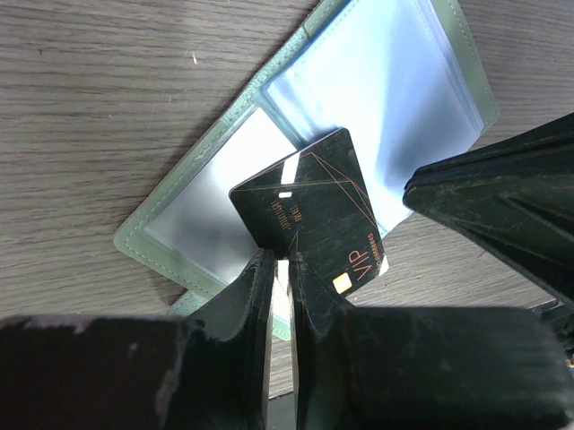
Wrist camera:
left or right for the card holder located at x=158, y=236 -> left
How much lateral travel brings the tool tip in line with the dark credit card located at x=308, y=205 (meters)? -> right: 0.012
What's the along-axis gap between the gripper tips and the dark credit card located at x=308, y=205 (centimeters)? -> 1.6
